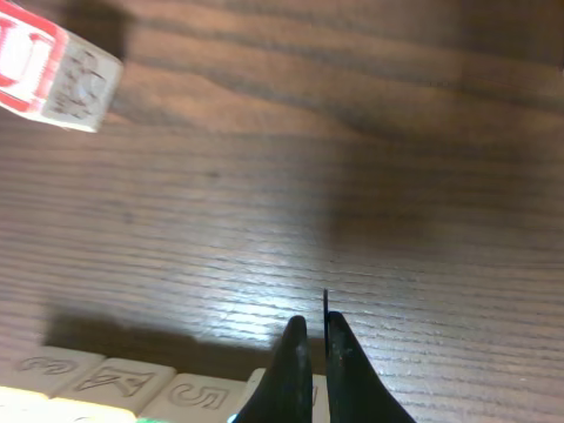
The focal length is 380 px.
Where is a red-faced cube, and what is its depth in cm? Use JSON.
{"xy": [31, 66], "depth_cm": 11.7}
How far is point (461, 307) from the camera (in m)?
0.133
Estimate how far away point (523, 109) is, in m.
0.128
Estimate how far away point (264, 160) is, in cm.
13.9
